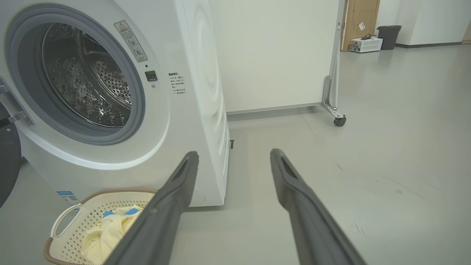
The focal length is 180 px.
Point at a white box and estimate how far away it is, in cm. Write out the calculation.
Position in the image: (363, 45)
Edge pixels: (350, 46), (381, 43)
Span in the image = √((381 - 350)² + (46 - 43)²) = 31 px
True span ≈ 39.8 cm
Depth = focal length × true span / span in the image = 180 × 39.8 / 31 = 231.1 cm
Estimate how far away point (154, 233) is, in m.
0.07
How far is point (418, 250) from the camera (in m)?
0.48
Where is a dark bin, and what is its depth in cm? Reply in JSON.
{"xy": [388, 37], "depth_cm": 234.1}
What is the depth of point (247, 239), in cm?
57.3
